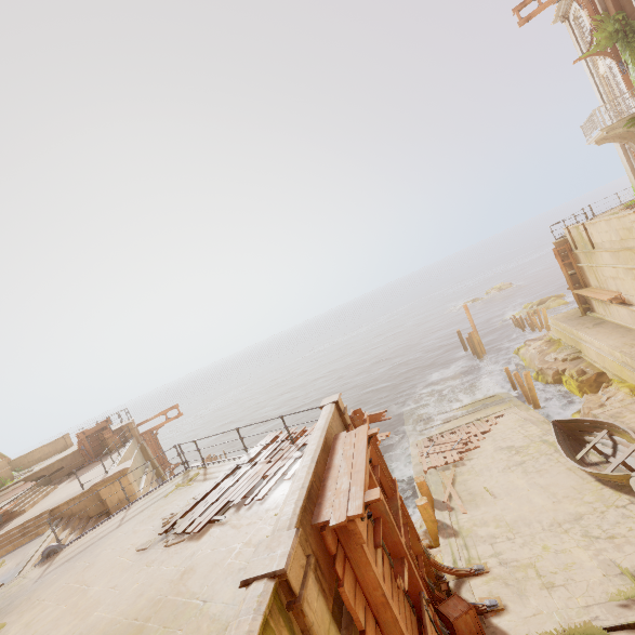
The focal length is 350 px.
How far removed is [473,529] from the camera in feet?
34.9

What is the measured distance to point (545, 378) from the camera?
22144mm

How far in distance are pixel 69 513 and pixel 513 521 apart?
55.4ft

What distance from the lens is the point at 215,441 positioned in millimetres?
50110

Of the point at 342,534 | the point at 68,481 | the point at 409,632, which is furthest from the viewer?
the point at 68,481

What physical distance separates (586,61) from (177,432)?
81.1 metres

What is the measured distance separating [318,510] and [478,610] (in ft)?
19.6

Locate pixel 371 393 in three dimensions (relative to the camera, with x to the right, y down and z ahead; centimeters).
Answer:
(621, 879, 3998)

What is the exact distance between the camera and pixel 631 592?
668 centimetres

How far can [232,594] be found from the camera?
5160mm

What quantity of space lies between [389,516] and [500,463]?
33.7 feet

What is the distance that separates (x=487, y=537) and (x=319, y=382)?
49662mm

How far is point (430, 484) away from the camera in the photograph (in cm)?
1642

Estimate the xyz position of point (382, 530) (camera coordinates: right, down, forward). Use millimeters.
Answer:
(1232, 4069, 6564)

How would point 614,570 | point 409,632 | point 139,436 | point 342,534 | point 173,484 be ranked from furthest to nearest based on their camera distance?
1. point 139,436
2. point 173,484
3. point 614,570
4. point 409,632
5. point 342,534

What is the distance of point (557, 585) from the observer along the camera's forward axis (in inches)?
296

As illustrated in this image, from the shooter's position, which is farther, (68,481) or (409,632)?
(68,481)

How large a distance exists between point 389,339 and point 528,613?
6449cm

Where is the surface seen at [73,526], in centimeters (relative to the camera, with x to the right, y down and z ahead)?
(-970, 829, 1340)

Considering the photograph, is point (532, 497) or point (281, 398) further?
point (281, 398)

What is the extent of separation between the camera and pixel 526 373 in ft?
64.0

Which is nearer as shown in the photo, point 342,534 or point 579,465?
point 342,534

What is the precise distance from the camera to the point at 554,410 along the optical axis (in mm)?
20403
